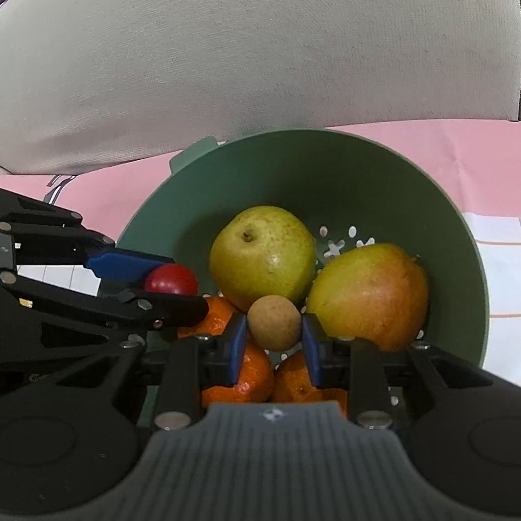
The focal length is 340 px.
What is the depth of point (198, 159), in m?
0.182
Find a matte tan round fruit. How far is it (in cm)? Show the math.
Pixel: (273, 322)
Endpoints: (273, 352), (274, 294)
Size in pixels = √((274 − 273)² + (352 − 294)²) = 58 px
True size ≈ 2.3 cm
Distance = focal length × true size / size in pixels = 340 × 2.3 / 58 = 13.5 cm
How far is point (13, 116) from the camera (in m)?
0.344
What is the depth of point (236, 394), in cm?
14.1
